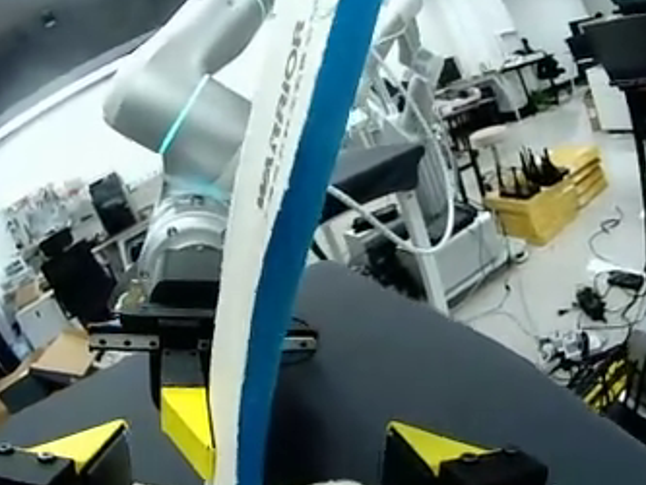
Prompt: Depth reading at the surface at <410, 136>? Reply in plain English.
Response: About 6.1 ft.

Prompt: Distance, the surface at <555, 208> to the surface at <515, 383>? Reply in plain English.
Response: approx 6.8 ft

Prompt: Depth-wise, the surface at <291, 462> or the surface at <555, 208>: which comes first? Reply in plain English.
Response: The surface at <291, 462>, by the look of it.

Prompt: Is the surface at <513, 466> at less than 0.1 ft from the camera? Answer yes or no.
Response: no

